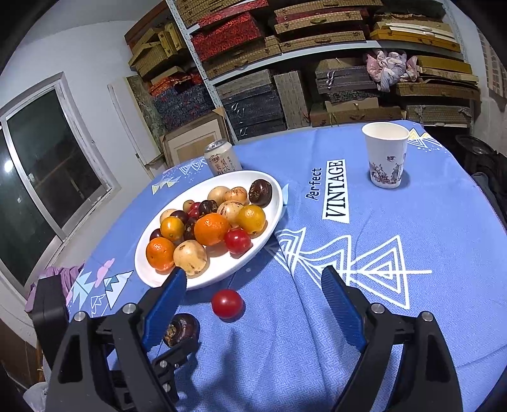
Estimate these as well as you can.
Is the orange at 210,229 nearer to the camera than the dark fruit at 261,190, or the other way round? Answer in JSON.
Answer:
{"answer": "orange"}
To pick up the orange at 210,229, how wide is it across, in inches? Answer in JSON.
Answer:
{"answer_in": 1.9}
What's the length of the vector from the dark fruit at 261,190 to the orange at 210,229, in inches? Answer in JSON.
Answer:
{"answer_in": 3.9}
